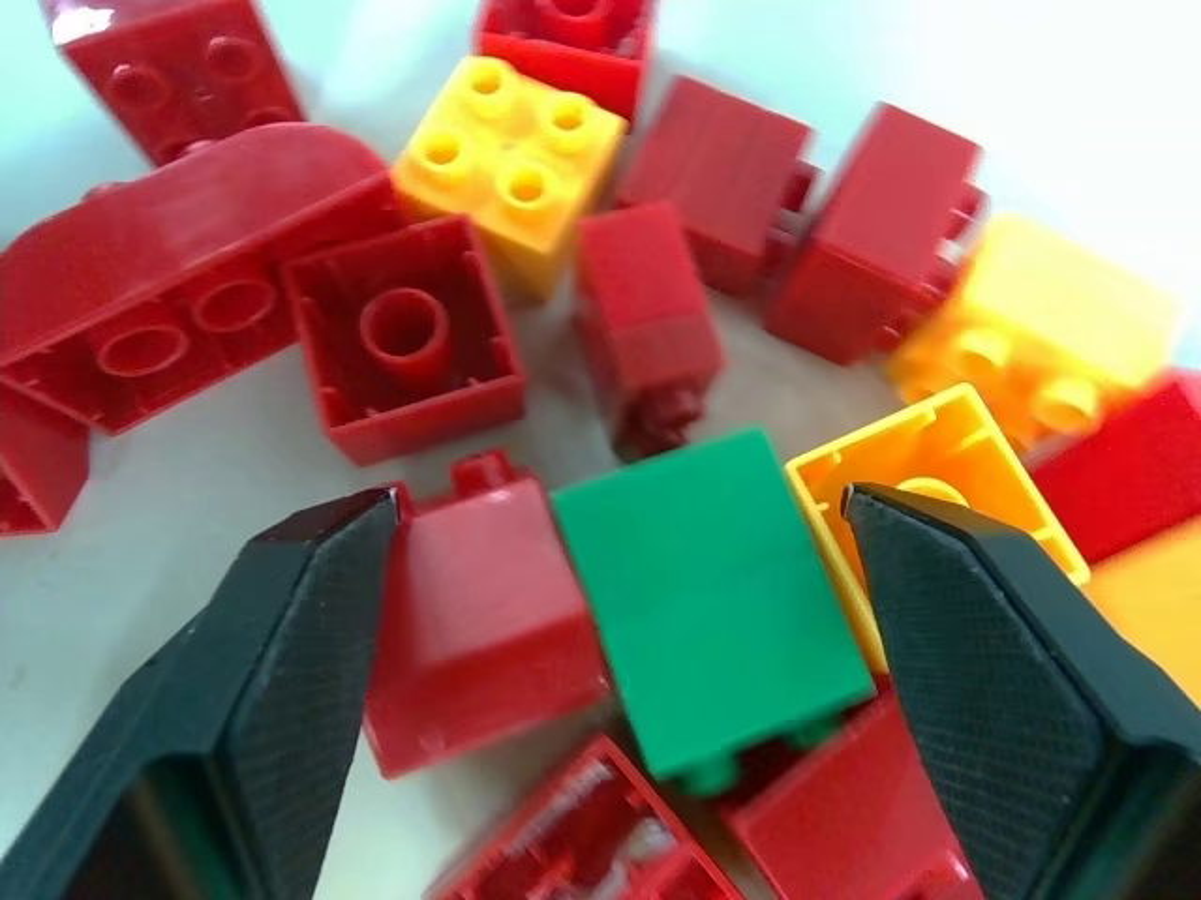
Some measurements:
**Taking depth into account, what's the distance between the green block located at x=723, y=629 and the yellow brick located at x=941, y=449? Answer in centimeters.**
4.8 centimeters

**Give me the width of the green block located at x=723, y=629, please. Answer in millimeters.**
31 millimeters

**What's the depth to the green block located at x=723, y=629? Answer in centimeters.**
9.6 centimeters

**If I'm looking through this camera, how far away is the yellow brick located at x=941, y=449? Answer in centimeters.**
11.4 centimeters

